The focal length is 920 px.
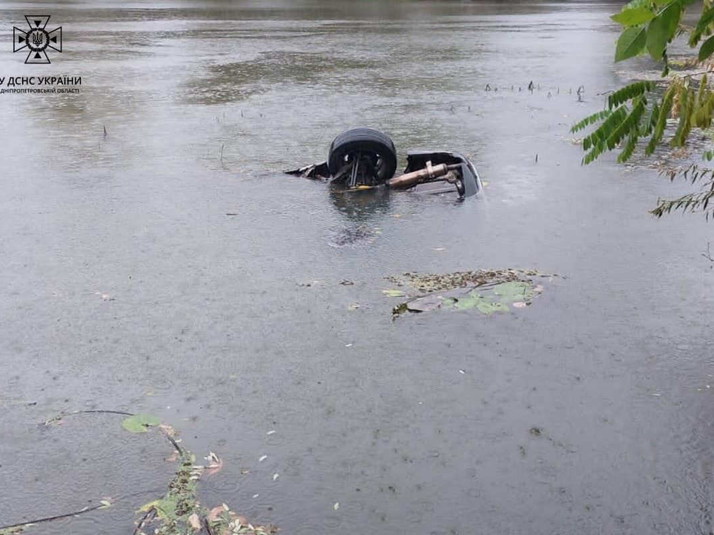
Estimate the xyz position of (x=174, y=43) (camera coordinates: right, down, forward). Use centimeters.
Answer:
(-569, -697, 2865)

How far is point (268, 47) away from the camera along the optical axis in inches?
1080

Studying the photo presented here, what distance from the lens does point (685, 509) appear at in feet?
14.1

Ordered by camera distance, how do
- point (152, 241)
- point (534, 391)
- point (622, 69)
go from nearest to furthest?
point (534, 391)
point (152, 241)
point (622, 69)

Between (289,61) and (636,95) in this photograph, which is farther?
(289,61)

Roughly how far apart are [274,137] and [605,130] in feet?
33.6

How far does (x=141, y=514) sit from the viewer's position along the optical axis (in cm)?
427

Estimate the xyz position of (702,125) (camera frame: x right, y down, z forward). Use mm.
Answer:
(1383, -568, 3643)

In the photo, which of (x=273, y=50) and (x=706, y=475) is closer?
(x=706, y=475)

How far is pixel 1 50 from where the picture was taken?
26287 mm

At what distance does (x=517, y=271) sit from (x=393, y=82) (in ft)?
42.0

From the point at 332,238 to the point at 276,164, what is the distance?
344cm

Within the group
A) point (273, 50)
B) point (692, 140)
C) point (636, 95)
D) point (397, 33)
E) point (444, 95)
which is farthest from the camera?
point (397, 33)

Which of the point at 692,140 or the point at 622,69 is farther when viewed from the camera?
the point at 622,69

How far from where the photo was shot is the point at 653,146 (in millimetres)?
3887

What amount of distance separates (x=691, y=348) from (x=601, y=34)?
28.9 m

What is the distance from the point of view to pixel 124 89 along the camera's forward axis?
18505mm

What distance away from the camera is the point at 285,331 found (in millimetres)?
6439

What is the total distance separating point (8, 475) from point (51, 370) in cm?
130

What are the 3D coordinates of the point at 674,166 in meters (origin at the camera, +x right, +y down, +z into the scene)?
(3.93, -1.25, 11.27)

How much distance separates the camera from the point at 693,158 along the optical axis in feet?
38.6

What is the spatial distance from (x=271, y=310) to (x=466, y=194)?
401 centimetres

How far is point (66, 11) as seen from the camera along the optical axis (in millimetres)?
45346
